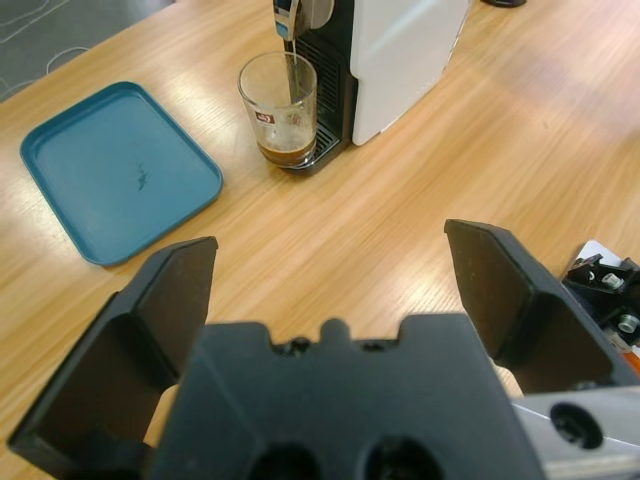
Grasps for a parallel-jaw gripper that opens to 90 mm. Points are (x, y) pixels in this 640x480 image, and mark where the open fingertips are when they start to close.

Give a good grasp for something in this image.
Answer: [[169, 136], [188, 124]]

